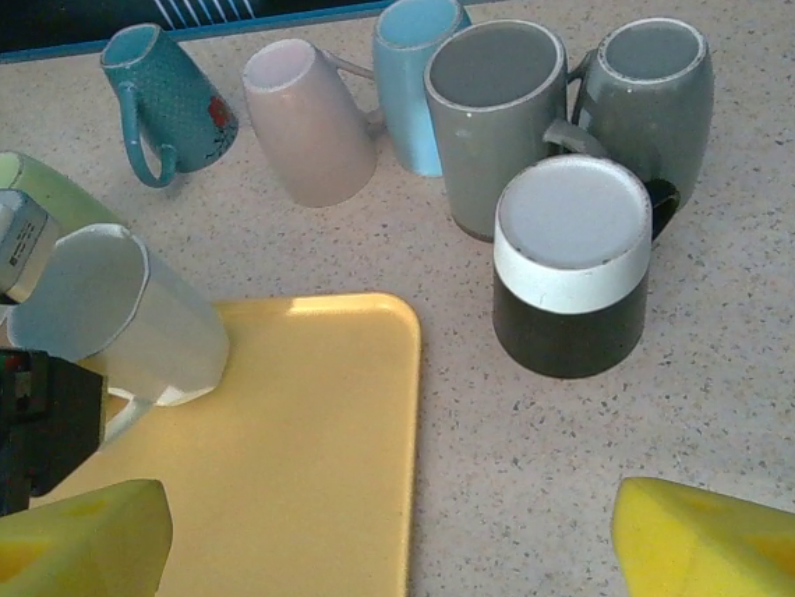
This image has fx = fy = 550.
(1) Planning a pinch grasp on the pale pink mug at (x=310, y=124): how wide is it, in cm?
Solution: 8 centimetres
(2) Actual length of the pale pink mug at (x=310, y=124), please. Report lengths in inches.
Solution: 5 inches
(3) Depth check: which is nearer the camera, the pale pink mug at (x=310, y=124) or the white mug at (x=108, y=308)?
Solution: the white mug
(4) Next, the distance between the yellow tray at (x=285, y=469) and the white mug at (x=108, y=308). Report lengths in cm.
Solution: 14 centimetres
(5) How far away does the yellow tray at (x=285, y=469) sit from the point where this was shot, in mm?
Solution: 331 millimetres
